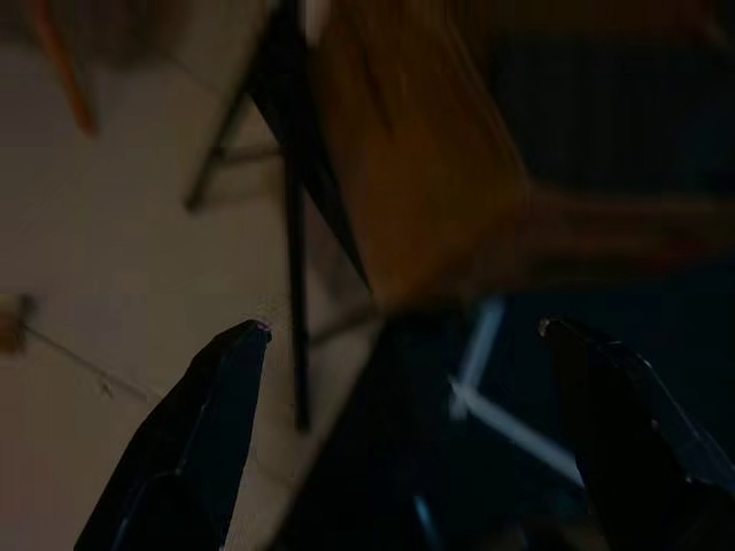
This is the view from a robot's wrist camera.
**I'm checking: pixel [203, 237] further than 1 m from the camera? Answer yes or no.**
no

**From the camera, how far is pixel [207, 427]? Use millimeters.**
75 mm

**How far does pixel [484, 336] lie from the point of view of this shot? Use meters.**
0.955 m

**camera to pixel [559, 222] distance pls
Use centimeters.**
28.8 cm

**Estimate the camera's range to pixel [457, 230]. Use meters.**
0.320 m

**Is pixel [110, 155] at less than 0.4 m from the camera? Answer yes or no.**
no

